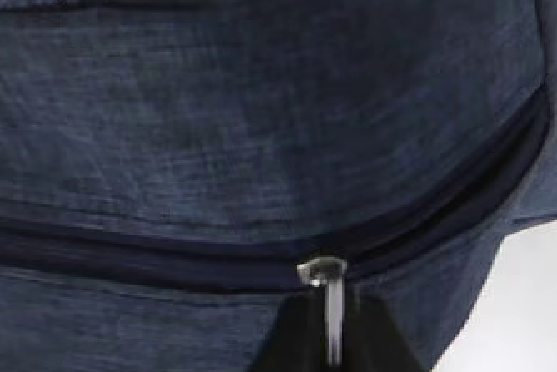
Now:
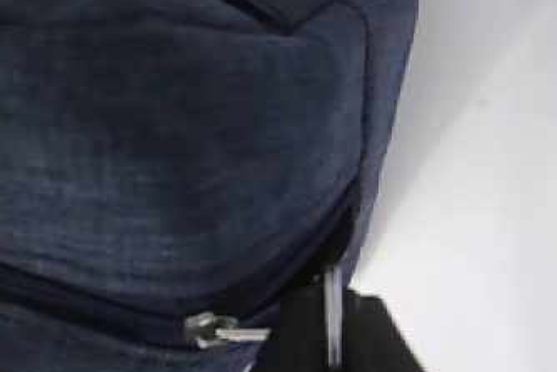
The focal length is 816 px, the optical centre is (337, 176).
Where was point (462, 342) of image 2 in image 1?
out of view
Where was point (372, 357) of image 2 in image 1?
on the gripper
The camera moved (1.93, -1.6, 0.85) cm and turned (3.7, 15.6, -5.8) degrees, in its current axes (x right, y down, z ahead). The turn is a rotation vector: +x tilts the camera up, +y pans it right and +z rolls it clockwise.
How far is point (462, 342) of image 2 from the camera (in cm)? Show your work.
Match in image 1: out of view, so can't triangulate
Depth by eye: about 31.5 cm
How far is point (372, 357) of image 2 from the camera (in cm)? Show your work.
Match in image 1: it moves with the camera, so can't triangulate
Depth by eye: about 9.6 cm
